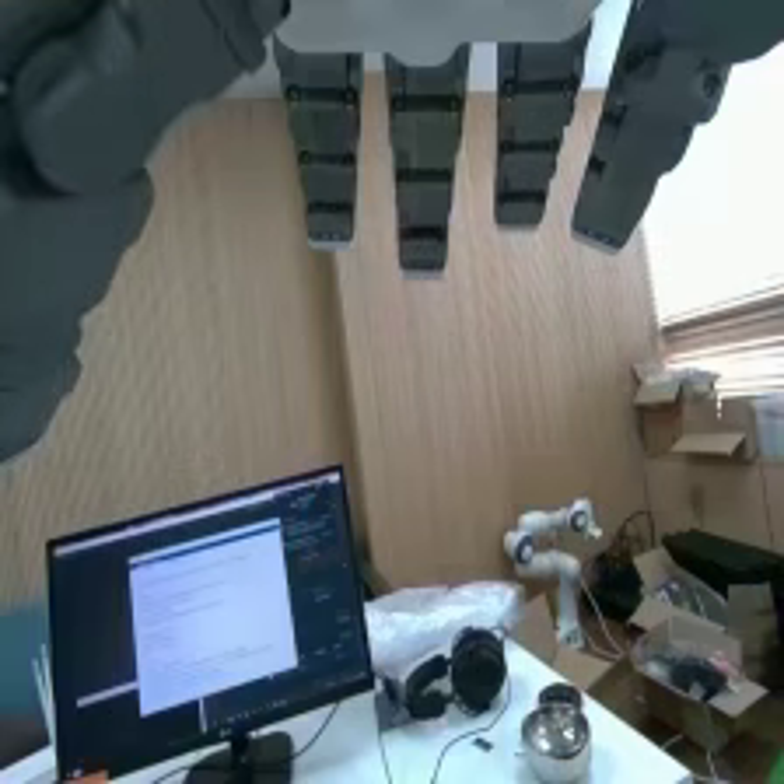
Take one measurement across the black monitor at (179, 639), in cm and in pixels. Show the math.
Physical size ≈ 53.6 cm
Opposite edges: (55, 655), (361, 617)
Size in pixels = √((361 - 55)² + (655 - 617)²) = 308 px
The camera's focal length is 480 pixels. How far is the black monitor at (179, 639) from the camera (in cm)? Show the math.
Distance = focal length · physical size / size in pixels = 480 · 53.6 / 308 = 83.5 cm
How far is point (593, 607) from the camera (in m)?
2.992
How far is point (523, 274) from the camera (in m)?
3.037
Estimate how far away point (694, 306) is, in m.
3.053
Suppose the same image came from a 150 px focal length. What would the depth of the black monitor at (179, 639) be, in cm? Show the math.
Distance = focal length · physical size / size in pixels = 150 · 53.6 / 308 = 26.1 cm
